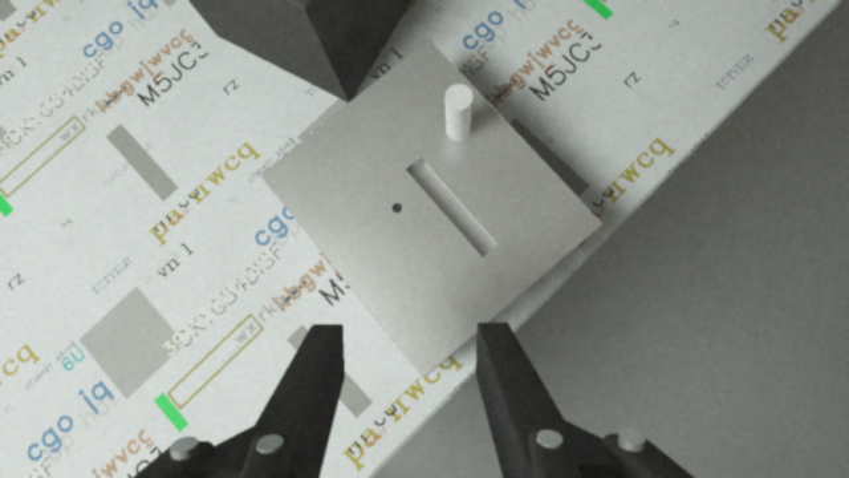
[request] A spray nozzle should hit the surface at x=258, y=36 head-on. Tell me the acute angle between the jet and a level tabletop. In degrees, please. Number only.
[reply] 0
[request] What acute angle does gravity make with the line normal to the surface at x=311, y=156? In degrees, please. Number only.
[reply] 0
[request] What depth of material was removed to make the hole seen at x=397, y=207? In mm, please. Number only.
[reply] 8
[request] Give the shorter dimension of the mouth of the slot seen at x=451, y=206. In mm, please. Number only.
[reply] 9
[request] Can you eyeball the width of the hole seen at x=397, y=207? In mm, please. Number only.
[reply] 5
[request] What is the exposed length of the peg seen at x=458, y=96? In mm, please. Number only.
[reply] 34
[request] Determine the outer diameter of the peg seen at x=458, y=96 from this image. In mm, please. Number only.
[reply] 11
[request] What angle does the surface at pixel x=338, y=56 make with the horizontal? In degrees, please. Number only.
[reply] 90
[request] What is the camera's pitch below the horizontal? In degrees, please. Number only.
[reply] 80
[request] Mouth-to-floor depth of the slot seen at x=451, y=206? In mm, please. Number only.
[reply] 7
